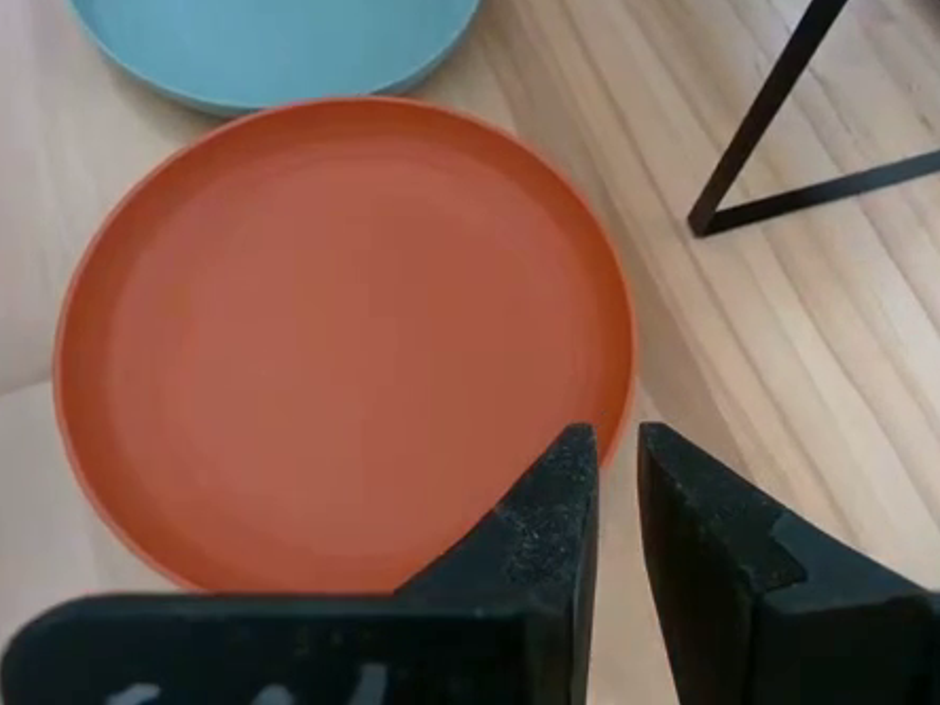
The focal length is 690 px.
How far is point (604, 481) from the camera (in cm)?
25.8
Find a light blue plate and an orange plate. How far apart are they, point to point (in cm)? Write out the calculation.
Light blue plate: at (255, 28), depth ≈ 31.3 cm
Orange plate: at (348, 318), depth ≈ 26.8 cm
Offset across the image ≈ 14.6 cm
Depth offset = 31.3 - 26.8 = 4.5 cm
Total distance = √(offset across the image² + depth offset²) = √(14.6² + 4.5²) = 15.3 cm
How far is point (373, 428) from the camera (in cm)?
25.3
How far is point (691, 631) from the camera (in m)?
0.08
